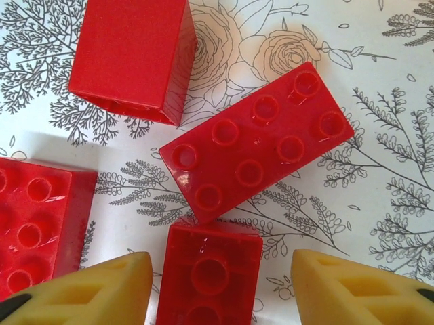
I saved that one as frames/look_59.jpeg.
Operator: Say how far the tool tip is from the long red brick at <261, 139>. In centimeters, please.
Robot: The distance separating the long red brick at <261, 139> from the fingertips is 4.6 cm.
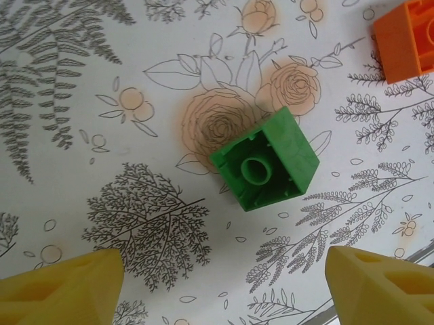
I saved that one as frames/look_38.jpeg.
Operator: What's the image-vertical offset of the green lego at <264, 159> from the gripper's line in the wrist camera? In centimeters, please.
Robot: In the wrist camera image, the vertical offset of the green lego at <264, 159> from the gripper's pointing line is 2.6 cm up.
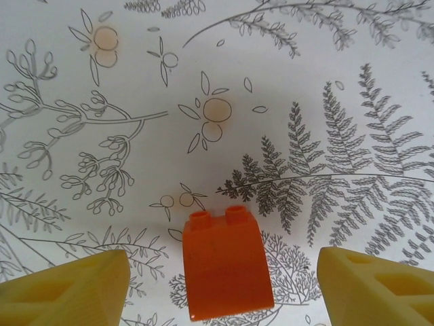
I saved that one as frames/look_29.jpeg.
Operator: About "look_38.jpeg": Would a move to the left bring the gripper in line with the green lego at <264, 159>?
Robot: no
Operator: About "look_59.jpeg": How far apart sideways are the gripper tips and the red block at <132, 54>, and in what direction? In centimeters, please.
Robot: The TCP must translate sideways to align with the red block at <132, 54>, by 2.8 cm to the left.
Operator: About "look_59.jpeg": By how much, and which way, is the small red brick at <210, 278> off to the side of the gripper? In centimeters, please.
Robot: The left/right gap between the gripper fingers and the small red brick at <210, 278> measures 0.4 cm to the left.
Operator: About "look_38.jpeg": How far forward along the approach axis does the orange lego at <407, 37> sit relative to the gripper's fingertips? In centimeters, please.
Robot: Along the tool axis, the orange lego at <407, 37> sits beyond the tool tip by 5.7 cm.
